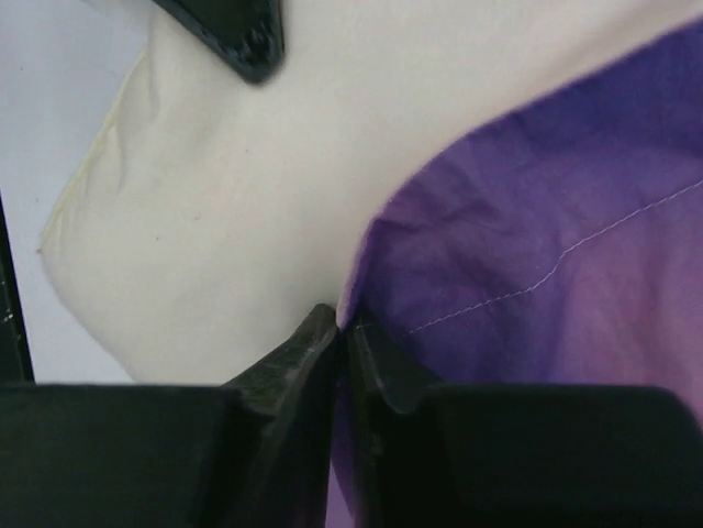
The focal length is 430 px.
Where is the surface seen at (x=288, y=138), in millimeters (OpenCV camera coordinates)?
(-23, -47, 167)

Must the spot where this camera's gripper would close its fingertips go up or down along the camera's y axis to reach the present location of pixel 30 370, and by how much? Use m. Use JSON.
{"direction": "down", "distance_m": 0.060}

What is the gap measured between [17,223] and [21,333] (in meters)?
0.079

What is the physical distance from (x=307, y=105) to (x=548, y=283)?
110 millimetres

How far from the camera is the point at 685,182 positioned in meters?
0.139

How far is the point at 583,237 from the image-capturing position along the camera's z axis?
15.1 centimetres

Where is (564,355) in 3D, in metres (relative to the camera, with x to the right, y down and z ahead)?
(0.078, 0.034, 0.155)

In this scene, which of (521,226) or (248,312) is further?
(248,312)

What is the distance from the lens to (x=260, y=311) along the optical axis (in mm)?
183

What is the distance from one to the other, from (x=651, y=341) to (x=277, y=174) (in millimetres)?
148

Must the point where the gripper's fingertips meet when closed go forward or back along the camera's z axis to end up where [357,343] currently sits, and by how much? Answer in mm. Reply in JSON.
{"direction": "back", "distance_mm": 44}

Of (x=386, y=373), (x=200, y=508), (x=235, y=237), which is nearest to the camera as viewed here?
(x=200, y=508)

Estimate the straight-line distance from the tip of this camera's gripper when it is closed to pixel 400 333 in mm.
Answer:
24

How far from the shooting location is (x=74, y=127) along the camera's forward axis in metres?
0.283

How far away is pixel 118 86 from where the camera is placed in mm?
273

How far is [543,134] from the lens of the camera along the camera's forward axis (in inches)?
5.67

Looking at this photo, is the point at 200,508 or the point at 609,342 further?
the point at 609,342

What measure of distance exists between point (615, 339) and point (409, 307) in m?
0.073

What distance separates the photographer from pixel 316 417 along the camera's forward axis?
0.094 metres

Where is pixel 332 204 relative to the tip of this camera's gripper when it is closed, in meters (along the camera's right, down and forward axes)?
(-0.004, -0.040, 0.015)

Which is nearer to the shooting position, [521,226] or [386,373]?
[386,373]

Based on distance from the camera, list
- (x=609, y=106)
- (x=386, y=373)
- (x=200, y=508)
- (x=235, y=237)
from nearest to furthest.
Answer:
1. (x=200, y=508)
2. (x=386, y=373)
3. (x=609, y=106)
4. (x=235, y=237)

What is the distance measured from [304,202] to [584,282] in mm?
106

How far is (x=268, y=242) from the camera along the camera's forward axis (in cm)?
17.5

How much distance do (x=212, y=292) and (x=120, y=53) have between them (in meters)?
0.187

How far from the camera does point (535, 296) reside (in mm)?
154

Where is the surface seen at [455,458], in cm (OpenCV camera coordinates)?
(0.9, 1.7, 3.7)
